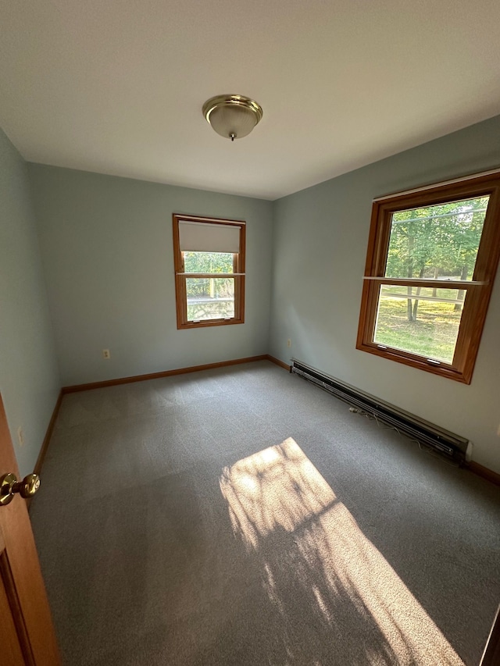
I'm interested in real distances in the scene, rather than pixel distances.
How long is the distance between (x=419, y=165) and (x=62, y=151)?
2869mm

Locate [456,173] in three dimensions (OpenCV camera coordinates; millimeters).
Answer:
(1441, -1111, 1836)

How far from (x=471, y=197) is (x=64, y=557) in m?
3.23

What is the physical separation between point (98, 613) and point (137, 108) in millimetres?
2565

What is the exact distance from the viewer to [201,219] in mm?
3248

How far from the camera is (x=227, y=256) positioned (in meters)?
3.58

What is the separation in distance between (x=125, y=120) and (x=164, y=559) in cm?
257

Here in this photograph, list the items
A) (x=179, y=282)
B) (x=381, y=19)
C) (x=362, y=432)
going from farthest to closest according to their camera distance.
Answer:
(x=179, y=282) > (x=362, y=432) > (x=381, y=19)

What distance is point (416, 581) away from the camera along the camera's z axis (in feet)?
4.00

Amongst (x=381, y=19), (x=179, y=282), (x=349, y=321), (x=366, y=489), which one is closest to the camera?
(x=381, y=19)

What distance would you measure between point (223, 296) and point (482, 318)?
9.04 ft

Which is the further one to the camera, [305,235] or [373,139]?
[305,235]

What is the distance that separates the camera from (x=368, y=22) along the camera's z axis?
104 centimetres

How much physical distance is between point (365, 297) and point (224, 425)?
1821mm

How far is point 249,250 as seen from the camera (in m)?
3.66

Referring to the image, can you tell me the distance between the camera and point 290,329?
366 cm

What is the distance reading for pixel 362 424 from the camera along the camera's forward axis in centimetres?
246

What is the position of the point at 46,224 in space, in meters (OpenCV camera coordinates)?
(-1.98, -1.06, 2.57)

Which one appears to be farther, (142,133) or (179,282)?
(179,282)

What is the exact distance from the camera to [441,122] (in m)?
1.71

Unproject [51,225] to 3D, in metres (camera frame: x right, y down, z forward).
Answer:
(-1.94, -1.06, 2.59)

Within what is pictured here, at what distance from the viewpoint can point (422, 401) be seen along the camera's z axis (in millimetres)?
2219

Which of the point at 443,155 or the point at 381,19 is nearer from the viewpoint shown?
the point at 381,19
